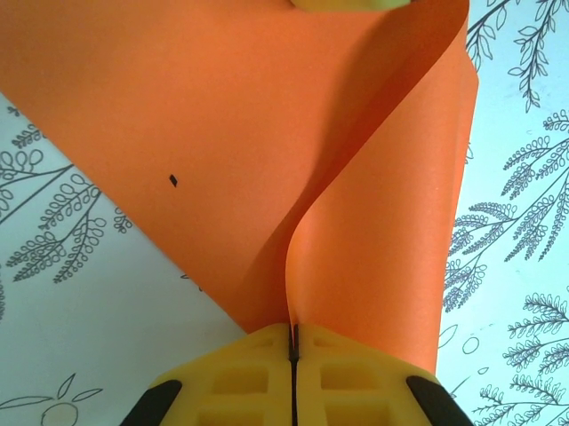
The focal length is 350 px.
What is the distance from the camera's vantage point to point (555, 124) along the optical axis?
0.105 metres

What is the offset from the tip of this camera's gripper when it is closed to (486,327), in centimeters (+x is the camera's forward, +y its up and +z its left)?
(1.9, -0.3, -6.4)

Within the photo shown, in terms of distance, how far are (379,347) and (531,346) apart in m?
0.065

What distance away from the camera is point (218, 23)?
7.7cm

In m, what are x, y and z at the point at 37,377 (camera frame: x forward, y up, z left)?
(0.082, -0.039, 0.060)

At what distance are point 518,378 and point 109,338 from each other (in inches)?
5.24

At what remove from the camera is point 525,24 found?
0.318ft

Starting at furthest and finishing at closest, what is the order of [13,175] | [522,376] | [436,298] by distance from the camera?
[522,376] → [436,298] → [13,175]

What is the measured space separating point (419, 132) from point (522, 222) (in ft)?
0.174

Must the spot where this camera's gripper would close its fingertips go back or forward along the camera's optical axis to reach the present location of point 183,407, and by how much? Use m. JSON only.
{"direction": "back", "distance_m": 0.038}

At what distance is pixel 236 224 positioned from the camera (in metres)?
0.085

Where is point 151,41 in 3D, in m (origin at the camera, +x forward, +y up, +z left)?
(0.074, 0.037, 0.029)

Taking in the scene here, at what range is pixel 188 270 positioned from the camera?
85mm

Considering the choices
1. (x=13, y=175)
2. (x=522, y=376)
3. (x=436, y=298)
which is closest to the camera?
(x=13, y=175)

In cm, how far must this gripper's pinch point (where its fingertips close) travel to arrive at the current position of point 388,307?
2.7

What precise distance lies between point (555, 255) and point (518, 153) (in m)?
0.039

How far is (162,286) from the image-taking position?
8.5 centimetres

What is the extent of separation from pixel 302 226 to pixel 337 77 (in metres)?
0.038

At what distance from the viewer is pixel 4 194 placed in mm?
74

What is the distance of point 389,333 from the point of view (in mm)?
96

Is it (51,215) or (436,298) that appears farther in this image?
(436,298)

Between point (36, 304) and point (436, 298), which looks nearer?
point (36, 304)

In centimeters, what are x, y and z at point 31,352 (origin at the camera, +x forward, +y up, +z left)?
(8.1, -3.3, 6.0)

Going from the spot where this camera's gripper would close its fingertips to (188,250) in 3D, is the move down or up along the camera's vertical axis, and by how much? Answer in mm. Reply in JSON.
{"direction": "up", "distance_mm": 25}

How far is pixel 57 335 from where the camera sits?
0.081 meters

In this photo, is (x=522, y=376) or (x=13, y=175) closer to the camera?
(x=13, y=175)
